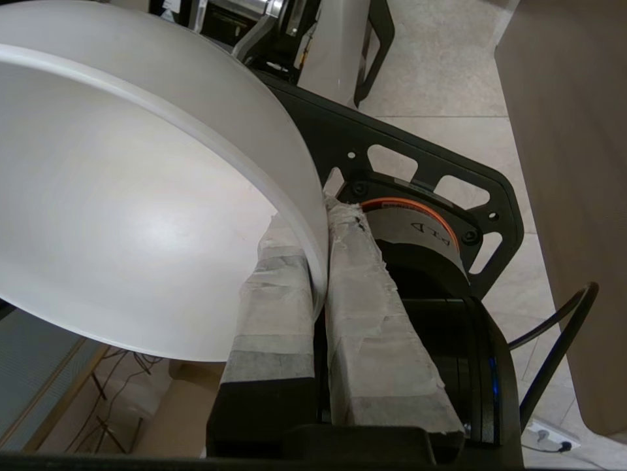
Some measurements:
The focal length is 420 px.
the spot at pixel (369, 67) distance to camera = 0.8 m.
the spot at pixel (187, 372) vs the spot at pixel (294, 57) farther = The spot at pixel (187, 372).
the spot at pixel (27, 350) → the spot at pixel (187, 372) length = 0.6 m.
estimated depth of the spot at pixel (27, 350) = 1.6 m.
